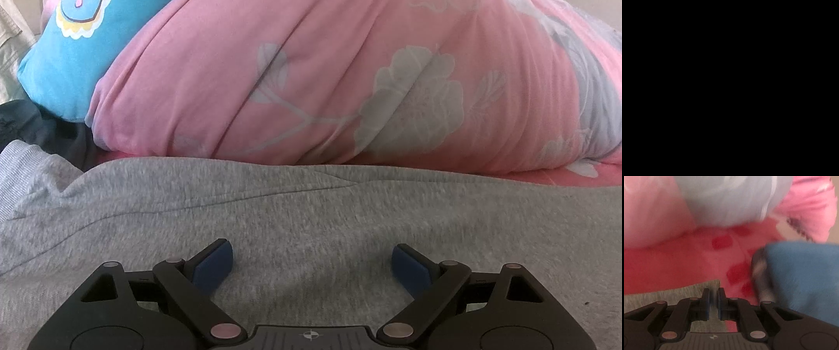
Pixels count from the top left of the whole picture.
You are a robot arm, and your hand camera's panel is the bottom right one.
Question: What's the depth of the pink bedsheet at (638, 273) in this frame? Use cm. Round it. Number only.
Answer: 20

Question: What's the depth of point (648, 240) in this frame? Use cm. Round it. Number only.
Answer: 21

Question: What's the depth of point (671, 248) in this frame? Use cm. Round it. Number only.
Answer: 25

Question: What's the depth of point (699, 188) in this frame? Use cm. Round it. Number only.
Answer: 18

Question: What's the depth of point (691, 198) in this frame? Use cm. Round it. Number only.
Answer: 19

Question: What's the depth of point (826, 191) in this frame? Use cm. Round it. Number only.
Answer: 33

